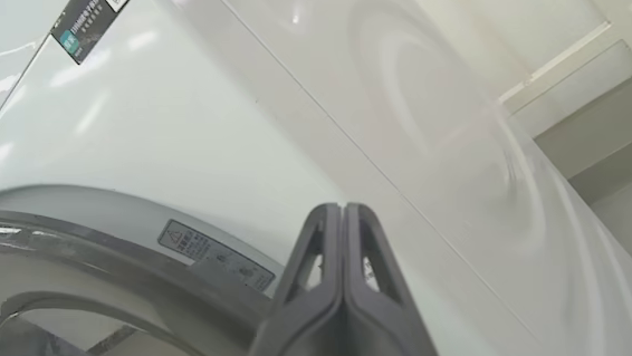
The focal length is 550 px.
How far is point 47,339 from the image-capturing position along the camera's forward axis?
0.479 metres

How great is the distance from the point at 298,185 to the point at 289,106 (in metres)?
0.045

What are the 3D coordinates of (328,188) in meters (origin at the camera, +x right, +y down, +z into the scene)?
(0.006, 0.005, 0.292)

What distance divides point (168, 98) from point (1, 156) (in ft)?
0.500

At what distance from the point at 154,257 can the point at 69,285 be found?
0.075 metres

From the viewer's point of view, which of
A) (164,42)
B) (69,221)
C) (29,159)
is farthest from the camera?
(29,159)

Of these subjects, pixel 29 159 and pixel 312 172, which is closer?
pixel 312 172

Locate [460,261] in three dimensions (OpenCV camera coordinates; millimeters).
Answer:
(90, 52, 342)

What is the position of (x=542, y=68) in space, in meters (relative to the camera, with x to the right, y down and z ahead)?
(0.491, -0.239, 1.185)

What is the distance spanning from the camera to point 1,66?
0.345 metres

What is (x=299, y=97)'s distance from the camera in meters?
0.319

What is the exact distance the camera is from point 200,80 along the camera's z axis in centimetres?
29.7

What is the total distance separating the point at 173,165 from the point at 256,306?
0.324 ft

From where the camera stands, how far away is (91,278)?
32.5cm

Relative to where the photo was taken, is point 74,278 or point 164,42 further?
point 74,278

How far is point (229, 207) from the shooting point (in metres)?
0.328

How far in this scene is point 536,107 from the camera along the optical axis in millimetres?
1249

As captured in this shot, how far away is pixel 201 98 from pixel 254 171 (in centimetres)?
4.9

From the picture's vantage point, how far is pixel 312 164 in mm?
294

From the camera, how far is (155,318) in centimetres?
31.6

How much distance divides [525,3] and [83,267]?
1083 mm

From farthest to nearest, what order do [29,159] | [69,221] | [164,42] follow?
[29,159] > [69,221] > [164,42]
